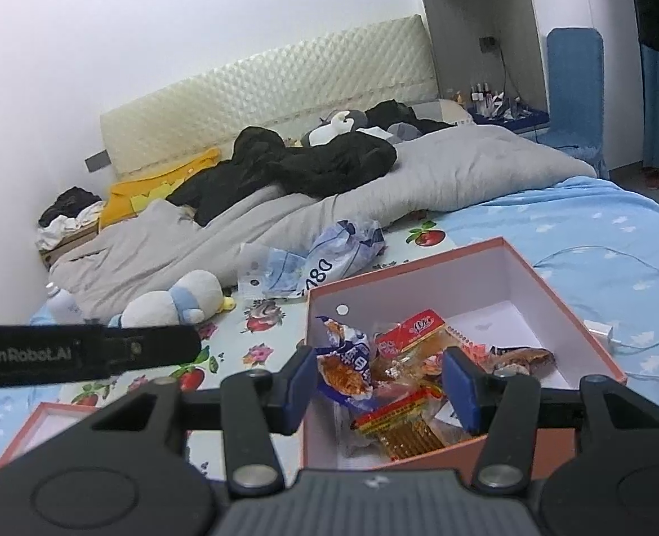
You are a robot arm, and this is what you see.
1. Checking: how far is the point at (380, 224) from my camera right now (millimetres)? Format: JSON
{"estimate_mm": 952}
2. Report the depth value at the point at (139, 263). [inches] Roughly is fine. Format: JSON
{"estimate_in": 44}
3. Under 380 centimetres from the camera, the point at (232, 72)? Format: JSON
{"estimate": true}
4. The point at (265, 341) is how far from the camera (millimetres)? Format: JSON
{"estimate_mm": 740}
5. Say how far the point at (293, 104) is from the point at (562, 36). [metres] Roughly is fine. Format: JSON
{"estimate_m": 1.37}
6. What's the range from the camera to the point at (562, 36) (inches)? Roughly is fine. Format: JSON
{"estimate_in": 56}
